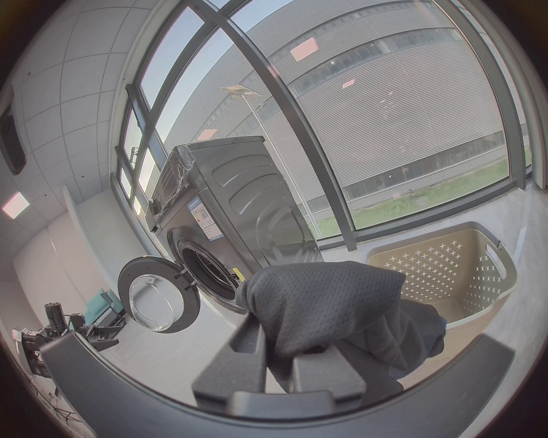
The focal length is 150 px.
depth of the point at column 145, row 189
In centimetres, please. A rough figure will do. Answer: Around 219 cm.
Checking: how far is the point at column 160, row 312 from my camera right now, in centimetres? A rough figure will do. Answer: About 53 cm from the camera.
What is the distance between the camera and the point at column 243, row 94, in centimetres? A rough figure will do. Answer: Its depth is about 85 cm.
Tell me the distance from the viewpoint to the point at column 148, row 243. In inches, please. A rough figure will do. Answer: About 125 in from the camera.
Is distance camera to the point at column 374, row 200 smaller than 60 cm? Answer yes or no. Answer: no
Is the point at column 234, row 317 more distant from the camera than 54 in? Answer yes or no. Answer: no
